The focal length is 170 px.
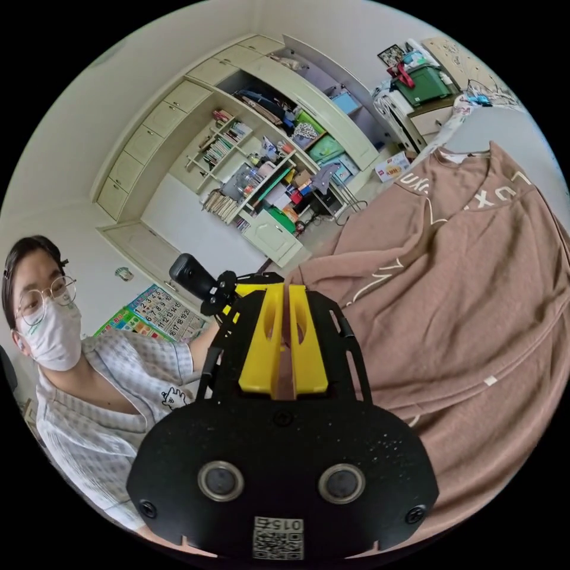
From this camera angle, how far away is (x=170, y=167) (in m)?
1.89

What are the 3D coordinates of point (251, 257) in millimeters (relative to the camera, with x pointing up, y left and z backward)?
(508, 509, -2739)

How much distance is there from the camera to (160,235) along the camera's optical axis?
2289 mm

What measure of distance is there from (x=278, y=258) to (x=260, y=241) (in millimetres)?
353

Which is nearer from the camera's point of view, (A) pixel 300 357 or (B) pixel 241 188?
(A) pixel 300 357

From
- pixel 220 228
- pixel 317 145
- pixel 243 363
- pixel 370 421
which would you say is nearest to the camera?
pixel 370 421

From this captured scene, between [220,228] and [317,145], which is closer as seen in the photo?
[317,145]

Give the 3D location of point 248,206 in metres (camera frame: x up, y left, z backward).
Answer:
(1.053, 0.434, -2.001)

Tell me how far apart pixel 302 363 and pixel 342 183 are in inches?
95.49

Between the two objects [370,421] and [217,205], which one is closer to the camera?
[370,421]

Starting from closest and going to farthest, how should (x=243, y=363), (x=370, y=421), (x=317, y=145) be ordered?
(x=370, y=421) → (x=243, y=363) → (x=317, y=145)

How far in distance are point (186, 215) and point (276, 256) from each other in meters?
1.60

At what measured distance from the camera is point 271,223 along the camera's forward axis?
82.83 inches

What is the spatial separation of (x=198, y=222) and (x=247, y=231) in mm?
933

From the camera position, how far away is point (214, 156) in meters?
1.87

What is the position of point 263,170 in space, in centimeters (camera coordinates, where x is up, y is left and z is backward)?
(149.1, 23.0, -182.1)

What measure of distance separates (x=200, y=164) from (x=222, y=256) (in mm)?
1536

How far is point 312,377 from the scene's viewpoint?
0.06 m

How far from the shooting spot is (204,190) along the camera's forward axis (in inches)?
85.44

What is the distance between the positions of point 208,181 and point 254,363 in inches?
112.16

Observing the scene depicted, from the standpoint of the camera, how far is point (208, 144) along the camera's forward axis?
173.4 centimetres

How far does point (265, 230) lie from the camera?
213.5 centimetres

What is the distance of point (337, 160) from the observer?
69.70 inches
